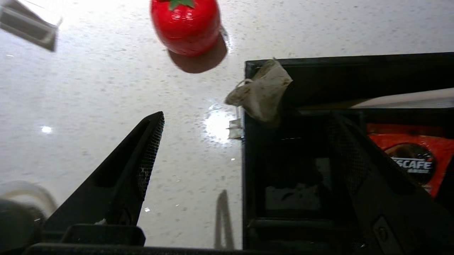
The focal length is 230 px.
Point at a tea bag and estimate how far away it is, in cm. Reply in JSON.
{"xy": [257, 96], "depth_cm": 13.8}
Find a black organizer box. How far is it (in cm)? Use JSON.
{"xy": [313, 203], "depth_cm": 20.9}
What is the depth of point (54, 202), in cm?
25.0
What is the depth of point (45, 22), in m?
0.310
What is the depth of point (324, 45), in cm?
25.7
